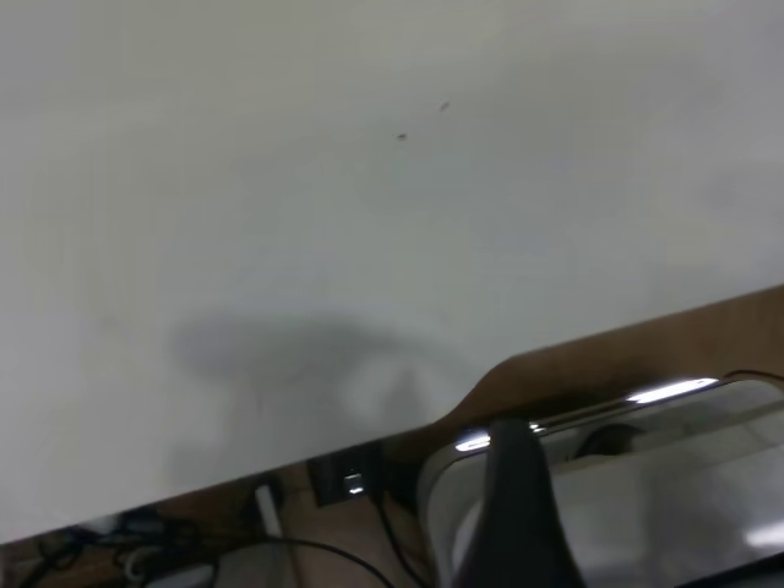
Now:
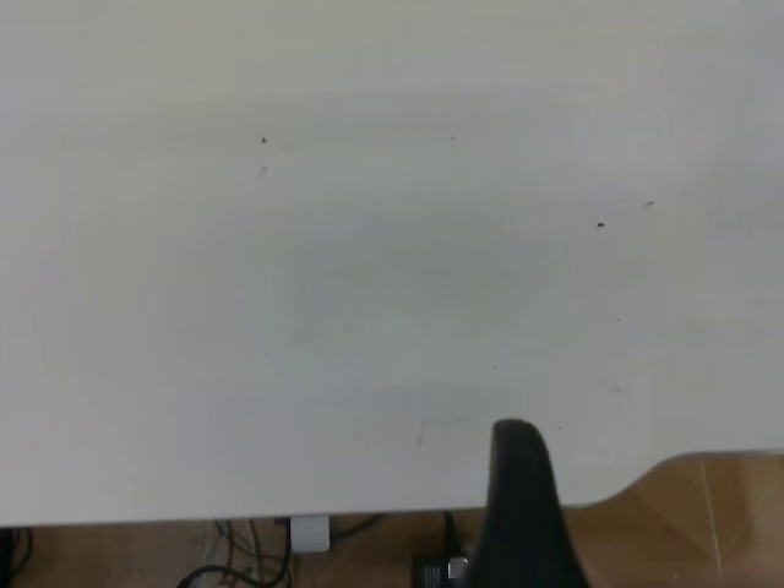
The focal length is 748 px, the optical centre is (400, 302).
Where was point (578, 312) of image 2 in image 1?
[395, 237]
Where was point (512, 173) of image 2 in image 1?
[300, 85]
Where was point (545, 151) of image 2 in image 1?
[332, 52]
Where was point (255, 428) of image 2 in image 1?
[79, 430]
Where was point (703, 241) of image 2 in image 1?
[508, 136]
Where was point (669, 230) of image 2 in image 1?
[474, 129]
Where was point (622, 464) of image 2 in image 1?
[456, 381]
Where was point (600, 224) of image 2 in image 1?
[404, 133]
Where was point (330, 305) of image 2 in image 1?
[127, 280]
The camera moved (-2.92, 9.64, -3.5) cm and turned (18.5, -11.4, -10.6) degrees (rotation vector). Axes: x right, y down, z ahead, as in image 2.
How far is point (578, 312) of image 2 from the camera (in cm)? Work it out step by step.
In image 1: (395, 237)
Lens distortion: small
With the camera's turn undone = (395, 237) rotated by (-18.5, 11.4, 10.6) degrees = (537, 497)
Shift in y = 497 - 312 = 185 px
Pixels from centre = 497 - 302 = 195 px
Depth = (focal length · move down - pixels from centre · move ahead) / shift = (748 · 9.64 - 195 · (-3.5)) / 185 = (7210.72 - (-682.5)) / 185 = 7893.22 / 185 = 42.7 cm
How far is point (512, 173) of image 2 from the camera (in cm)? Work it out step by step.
In image 1: (300, 85)
Lens distortion: small
With the camera's turn undone = (300, 85) rotated by (-18.5, 11.4, 10.6) degrees = (469, 332)
Shift in y = 332 - 173 = 159 px
Pixels from centre = 332 - 302 = 30 px
Depth = (focal length · move down - pixels from centre · move ahead) / shift = (748 · 9.64 - 30 · (-3.5)) / 159 = (7210.72 - (-105)) / 159 = 7315.72 / 159 = 46.0 cm
